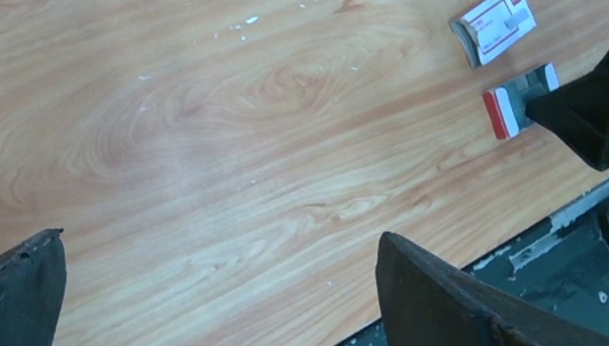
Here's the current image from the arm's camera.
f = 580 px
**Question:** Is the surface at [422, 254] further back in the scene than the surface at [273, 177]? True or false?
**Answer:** false

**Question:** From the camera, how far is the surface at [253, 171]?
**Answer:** ~35.1 cm

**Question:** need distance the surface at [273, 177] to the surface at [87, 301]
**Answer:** ~13.3 cm

